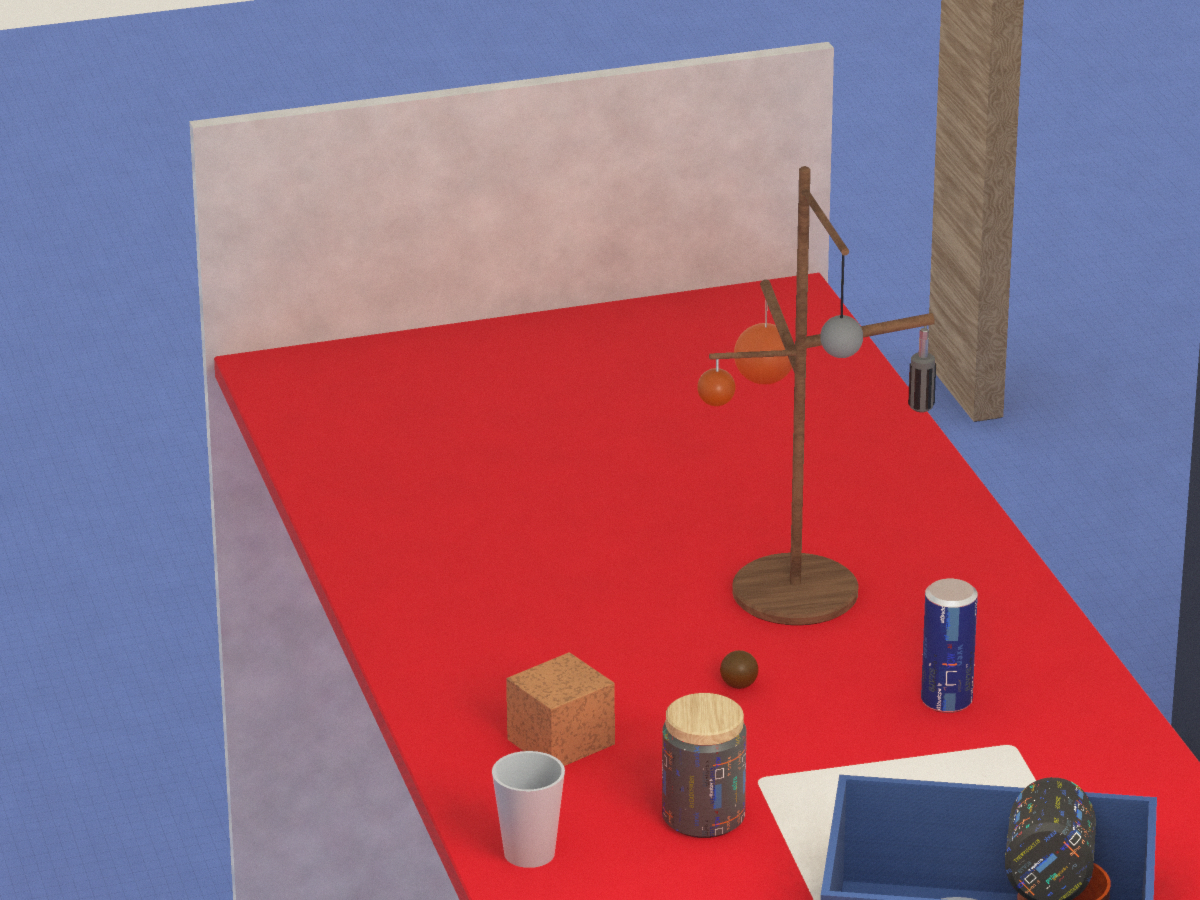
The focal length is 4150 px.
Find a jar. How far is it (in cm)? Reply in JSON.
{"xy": [704, 765], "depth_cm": 402.0}
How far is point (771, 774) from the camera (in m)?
4.167
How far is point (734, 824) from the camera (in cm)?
406.9
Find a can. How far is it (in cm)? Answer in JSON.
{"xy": [949, 645], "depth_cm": 422.1}
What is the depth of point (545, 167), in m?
4.971
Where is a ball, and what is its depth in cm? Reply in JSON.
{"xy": [762, 365], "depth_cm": 447.7}
